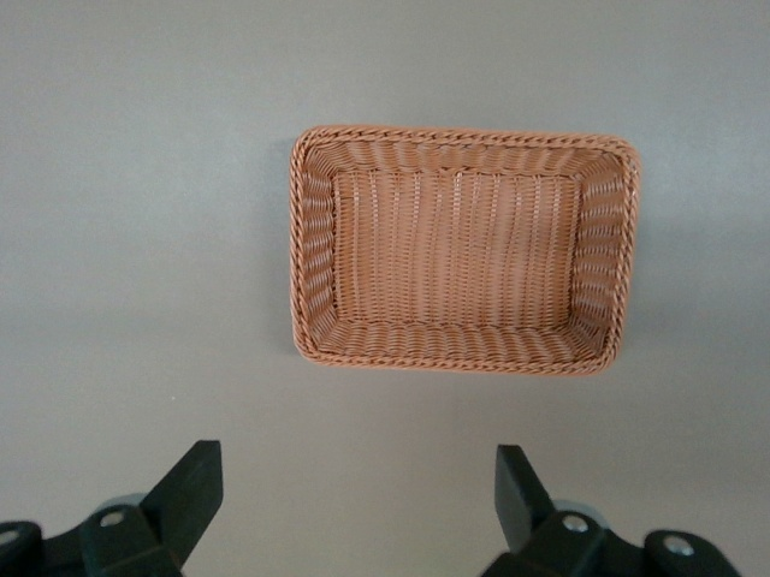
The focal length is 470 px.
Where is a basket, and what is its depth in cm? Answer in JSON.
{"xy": [452, 249], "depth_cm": 53.1}
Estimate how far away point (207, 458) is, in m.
0.14
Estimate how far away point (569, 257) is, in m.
0.53
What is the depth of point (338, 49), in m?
0.49
